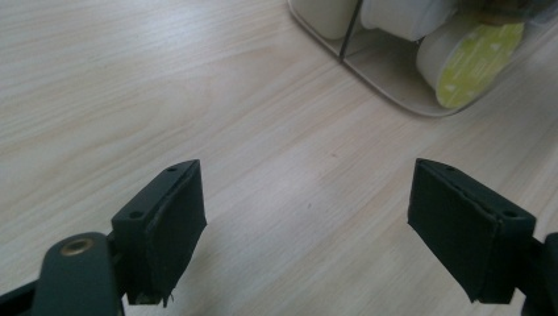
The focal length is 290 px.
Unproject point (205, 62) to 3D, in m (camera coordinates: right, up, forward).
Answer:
(-0.044, 0.057, 0.171)

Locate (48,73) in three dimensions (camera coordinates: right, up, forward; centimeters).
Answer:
(-12.4, 4.6, 15.2)

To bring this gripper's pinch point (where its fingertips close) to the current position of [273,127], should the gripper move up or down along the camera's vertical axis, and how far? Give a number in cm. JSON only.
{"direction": "up", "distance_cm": 2.4}

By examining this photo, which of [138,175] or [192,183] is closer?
[192,183]

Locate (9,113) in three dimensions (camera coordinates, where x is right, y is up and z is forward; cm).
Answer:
(-13.0, 2.1, 13.7)

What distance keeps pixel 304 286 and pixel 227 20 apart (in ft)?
0.56

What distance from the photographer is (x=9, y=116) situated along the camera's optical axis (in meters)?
0.14

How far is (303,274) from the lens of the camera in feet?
0.37

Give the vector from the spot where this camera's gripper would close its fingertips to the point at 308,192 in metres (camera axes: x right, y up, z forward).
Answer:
(0.004, -0.009, 0.021)

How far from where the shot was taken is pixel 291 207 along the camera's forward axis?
130 mm

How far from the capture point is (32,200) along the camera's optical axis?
117 mm

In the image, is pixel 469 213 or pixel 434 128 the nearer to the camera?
pixel 469 213

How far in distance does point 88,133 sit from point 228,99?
0.230 ft

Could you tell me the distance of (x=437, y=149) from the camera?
158 mm

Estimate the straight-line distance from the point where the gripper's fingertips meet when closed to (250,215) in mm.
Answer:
31

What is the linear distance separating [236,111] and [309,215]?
68mm

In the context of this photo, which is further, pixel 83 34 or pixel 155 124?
pixel 83 34

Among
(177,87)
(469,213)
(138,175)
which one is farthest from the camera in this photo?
(177,87)

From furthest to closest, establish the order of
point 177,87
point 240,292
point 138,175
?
point 177,87, point 138,175, point 240,292

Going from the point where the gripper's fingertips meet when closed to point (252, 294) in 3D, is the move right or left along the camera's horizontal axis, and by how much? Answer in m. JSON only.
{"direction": "left", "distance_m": 0.020}

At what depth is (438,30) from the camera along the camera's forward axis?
14.8cm

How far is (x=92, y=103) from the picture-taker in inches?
5.74

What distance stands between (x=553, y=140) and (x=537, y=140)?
11 mm

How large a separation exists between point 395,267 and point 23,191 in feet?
0.52

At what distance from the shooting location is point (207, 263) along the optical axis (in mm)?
113

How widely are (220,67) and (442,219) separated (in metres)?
0.14

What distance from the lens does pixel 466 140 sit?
16.5 cm
